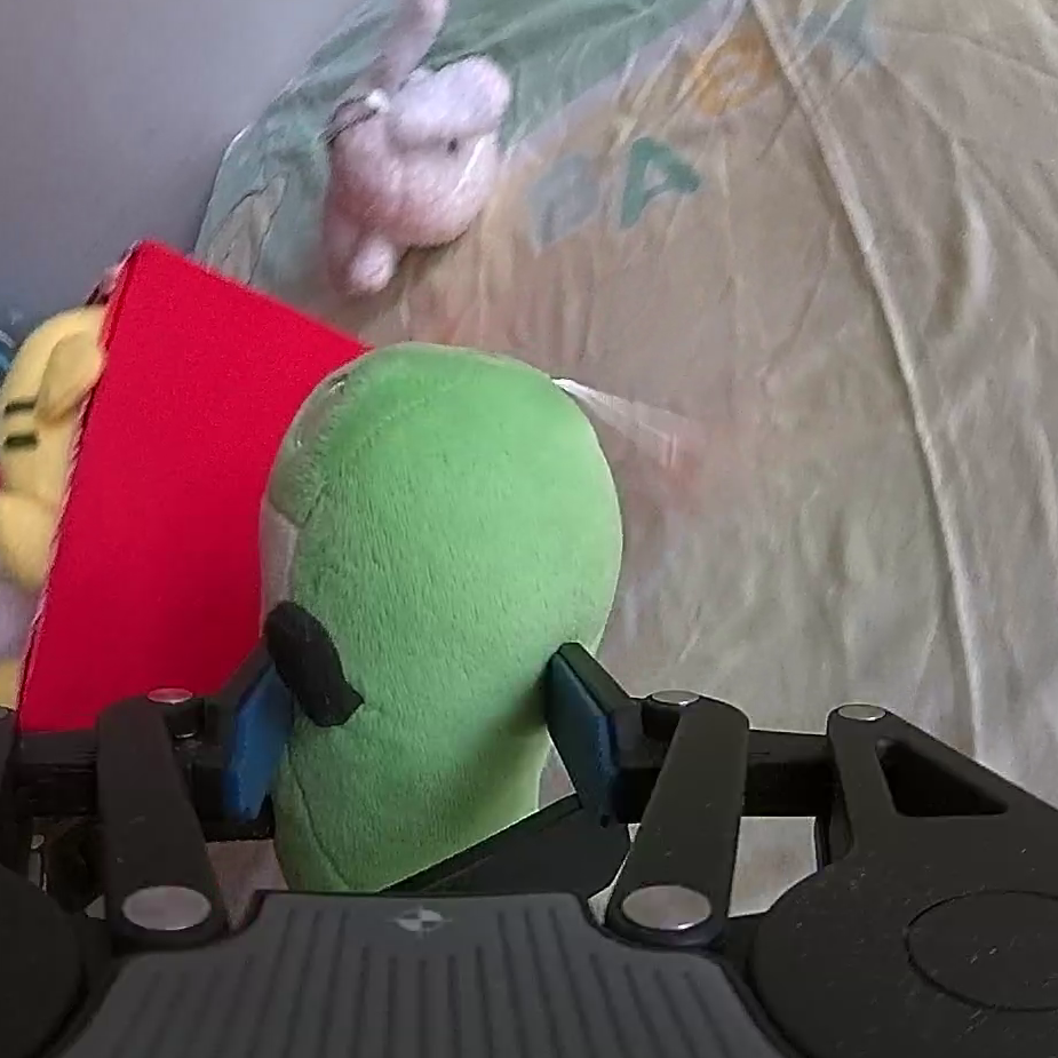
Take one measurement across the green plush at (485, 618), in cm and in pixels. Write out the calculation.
Physical span ≈ 5.4 cm
Edge pixels: (271, 618), (607, 618)
Span in pixels = 607 − 271 = 336 px
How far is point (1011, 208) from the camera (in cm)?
16.8
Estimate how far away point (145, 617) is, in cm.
27.6
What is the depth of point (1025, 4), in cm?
17.2
